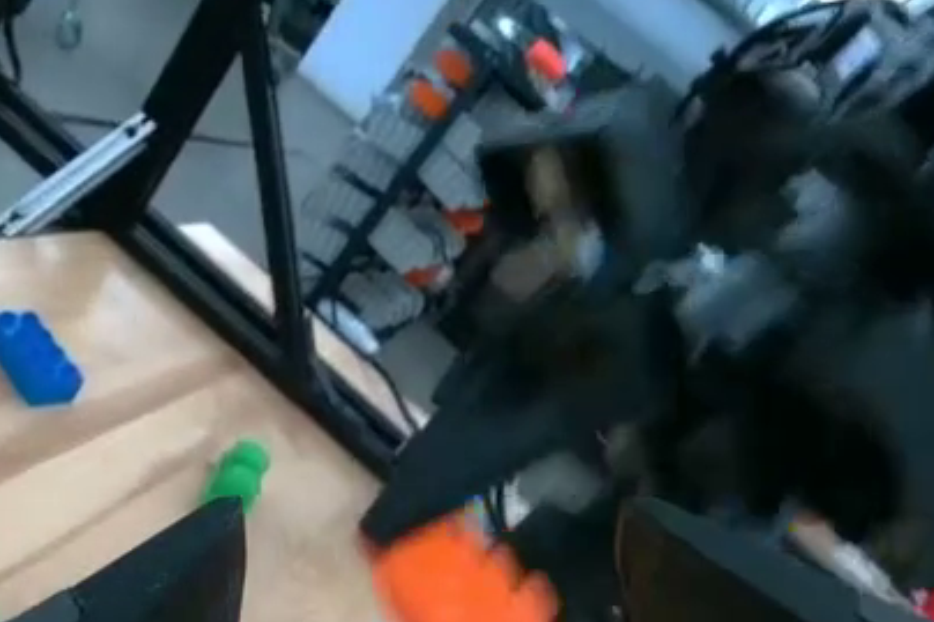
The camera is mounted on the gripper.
(1) If the gripper needs to reach the blue block at x=26, y=354, does it go right or left from the camera's viewpoint?
Solution: Left
(2) If the orange block at x=475, y=611 and the blue block at x=26, y=354 were packed into a tray keeping their left-to-right order from the photo, which end would the blue block at x=26, y=354 go in, right or left?
Solution: Left
(3) With one ping from a sonar on the camera, would it pick up the echo off the blue block at x=26, y=354 before the one off the orange block at x=475, y=611?
Solution: No
(4) In a depth map from this camera where larger values mean farther, would the blue block at x=26, y=354 have a smaller value than the orange block at x=475, y=611?
Solution: No
(5) Looking from the bottom of the picture upward, is the blue block at x=26, y=354 seen earlier than the orange block at x=475, y=611?
Solution: No
